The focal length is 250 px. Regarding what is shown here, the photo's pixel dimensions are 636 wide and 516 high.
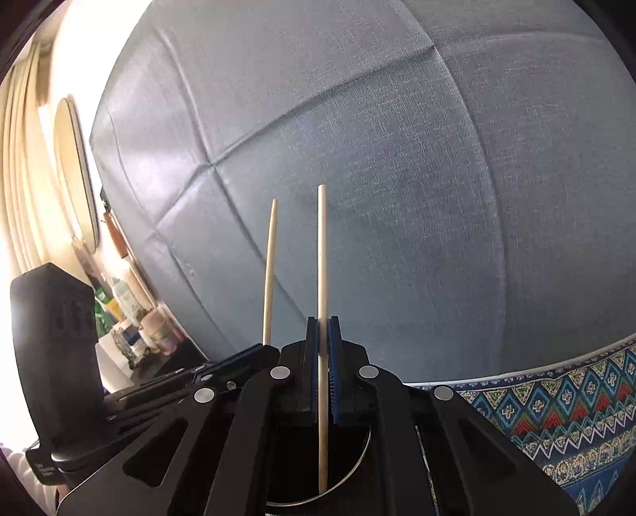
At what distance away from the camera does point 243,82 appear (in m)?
0.151

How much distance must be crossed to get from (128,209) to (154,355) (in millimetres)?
386

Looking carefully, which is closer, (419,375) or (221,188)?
(221,188)

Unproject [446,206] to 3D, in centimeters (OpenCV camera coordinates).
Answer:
(8.6, -3.9, 14.3)

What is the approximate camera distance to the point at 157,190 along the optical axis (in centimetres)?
26.7

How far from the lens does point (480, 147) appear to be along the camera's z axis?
11.3 centimetres

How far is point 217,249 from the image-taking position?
267 millimetres

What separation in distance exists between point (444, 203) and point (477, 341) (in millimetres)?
138

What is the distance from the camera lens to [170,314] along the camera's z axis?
489 mm

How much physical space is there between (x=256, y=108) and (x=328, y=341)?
0.174 m

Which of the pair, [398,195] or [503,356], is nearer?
[398,195]

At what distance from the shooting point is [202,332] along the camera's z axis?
0.445 metres

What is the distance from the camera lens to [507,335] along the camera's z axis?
0.169 meters

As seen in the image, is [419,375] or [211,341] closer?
[419,375]

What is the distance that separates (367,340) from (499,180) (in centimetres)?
19.5

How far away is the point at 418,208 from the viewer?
15.3 cm

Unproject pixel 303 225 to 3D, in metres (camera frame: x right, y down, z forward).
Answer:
(-0.012, -0.032, 0.200)

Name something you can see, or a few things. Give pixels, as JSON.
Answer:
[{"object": "holder", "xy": [350, 472]}, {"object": "oval mirror", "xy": [75, 170]}]
